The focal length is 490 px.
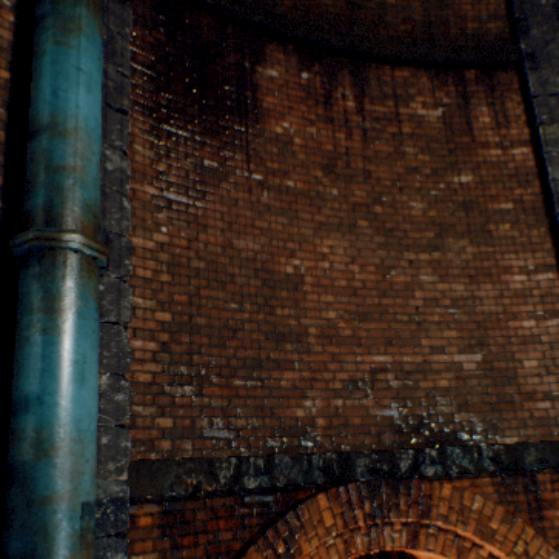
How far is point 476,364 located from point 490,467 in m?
1.11

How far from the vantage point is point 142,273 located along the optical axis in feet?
13.9

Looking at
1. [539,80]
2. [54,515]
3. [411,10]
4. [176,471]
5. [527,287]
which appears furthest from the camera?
[411,10]

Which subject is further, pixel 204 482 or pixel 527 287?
pixel 527 287

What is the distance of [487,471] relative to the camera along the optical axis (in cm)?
479

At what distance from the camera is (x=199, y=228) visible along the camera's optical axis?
477 cm

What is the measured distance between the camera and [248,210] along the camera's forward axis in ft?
16.9

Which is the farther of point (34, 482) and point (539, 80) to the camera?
point (539, 80)

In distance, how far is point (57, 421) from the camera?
280 cm

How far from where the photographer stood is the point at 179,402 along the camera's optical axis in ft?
13.2

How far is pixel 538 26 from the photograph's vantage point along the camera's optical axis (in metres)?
6.88

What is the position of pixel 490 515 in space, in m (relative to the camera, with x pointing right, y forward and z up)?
(2.07, 4.58, -2.33)

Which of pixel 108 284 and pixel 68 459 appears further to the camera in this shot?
pixel 108 284

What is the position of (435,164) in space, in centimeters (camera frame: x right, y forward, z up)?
(186, 627, 132)

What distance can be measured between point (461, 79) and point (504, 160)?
1.24 m

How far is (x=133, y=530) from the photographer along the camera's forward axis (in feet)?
11.2

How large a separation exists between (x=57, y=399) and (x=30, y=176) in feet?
5.18

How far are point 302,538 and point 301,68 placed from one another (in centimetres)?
516

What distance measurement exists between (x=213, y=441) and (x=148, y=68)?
361 cm

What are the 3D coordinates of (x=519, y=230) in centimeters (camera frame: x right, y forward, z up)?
(282, 604, 52)

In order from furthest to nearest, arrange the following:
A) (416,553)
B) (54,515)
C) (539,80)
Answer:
(539,80), (416,553), (54,515)

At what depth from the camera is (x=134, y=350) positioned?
3.95 meters

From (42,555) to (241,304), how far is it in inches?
107
